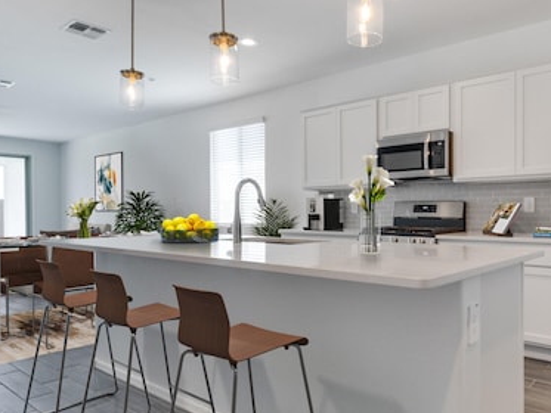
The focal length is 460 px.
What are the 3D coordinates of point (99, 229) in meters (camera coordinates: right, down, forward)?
(-2.93, 0.41, 8.37)

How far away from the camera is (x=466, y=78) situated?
389cm

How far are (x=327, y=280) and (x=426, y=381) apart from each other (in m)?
0.59

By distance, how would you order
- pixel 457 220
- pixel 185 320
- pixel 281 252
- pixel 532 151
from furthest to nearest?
1. pixel 457 220
2. pixel 532 151
3. pixel 281 252
4. pixel 185 320

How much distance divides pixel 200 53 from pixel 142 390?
3.16 metres

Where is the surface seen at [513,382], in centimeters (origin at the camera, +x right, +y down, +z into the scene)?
(111, 83, 196)

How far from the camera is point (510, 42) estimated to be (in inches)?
147

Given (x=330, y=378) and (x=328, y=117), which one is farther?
(x=328, y=117)

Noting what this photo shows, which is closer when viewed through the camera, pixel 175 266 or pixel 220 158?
pixel 175 266

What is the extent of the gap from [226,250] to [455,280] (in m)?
1.29

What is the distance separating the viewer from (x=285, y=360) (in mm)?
2140

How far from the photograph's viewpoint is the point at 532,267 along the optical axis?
3129 mm

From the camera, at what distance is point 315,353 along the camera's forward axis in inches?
78.4

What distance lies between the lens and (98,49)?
4744 mm

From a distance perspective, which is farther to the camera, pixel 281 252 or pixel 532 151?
pixel 532 151

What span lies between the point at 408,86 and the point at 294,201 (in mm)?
1957

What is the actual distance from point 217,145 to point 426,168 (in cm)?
371

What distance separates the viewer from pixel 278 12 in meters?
3.67

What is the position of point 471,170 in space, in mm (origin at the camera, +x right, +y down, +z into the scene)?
(1684, -310, 3699)

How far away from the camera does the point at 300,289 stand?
208 centimetres

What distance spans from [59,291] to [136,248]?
52cm

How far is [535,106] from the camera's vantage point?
3.29 meters

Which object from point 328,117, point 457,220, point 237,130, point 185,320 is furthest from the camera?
point 237,130
